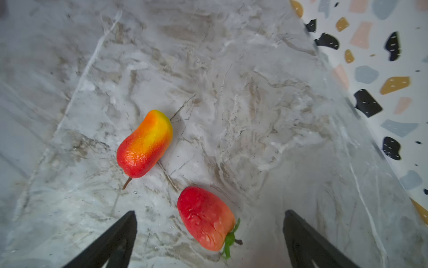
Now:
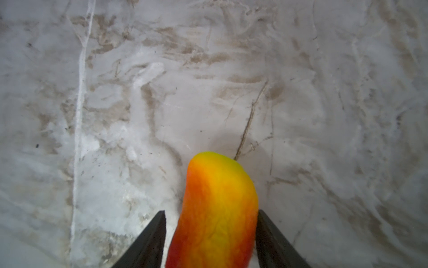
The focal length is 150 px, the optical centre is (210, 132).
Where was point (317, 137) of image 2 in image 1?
[207, 127]
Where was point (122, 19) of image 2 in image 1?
[133, 32]
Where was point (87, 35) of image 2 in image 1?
[109, 30]
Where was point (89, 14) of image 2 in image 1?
[115, 19]
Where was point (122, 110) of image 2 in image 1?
[115, 77]
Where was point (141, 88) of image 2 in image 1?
[131, 70]
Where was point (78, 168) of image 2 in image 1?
[76, 95]
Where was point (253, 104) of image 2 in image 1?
[185, 102]
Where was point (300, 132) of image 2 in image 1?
[201, 122]
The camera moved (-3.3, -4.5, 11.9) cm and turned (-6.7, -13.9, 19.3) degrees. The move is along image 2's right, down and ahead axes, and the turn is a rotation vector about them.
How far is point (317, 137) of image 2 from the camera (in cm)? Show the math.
Match in image 1: (207, 127)
Lens distortion: small
With the camera's turn undone = (207, 127) rotated by (6.7, 13.9, -19.3) degrees = (239, 104)
Parallax in x = 239 - 317 = -78 px
Pixels from centre = 239 - 210 = 29 px
Depth = (focal length × move right - pixels from centre × move ahead) / parallax = (150 × (-3.3) - 29 × 11.9) / (-78) = (-495 - 345.1) / (-78) = -840.1 / (-78) = 10.8 cm
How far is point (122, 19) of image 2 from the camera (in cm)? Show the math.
Match in image 1: (133, 32)
Lens distortion: small, but non-square pixels can throw off triangulation
Depth by eye ≈ 13.4 cm
